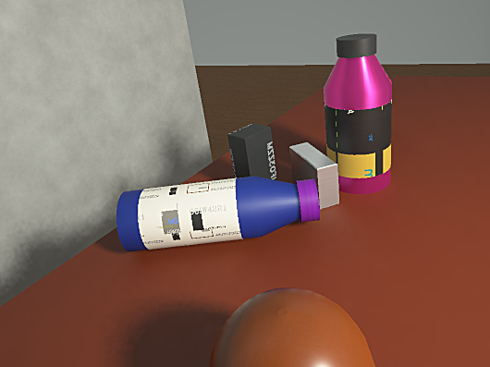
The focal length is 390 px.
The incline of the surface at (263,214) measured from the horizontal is 76 deg.
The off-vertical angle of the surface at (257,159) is 0 deg.
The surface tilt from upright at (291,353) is 67 deg.
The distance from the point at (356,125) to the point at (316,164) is 0.043m.
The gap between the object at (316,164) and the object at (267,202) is 0.007m.
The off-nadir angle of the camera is 63 deg.
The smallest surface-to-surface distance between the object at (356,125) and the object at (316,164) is 0.009m.
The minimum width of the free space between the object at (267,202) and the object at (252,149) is 0.027m.
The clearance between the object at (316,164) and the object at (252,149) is 0.015m.
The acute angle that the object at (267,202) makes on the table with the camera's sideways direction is 1 deg.
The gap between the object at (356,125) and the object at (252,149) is 0.046m.
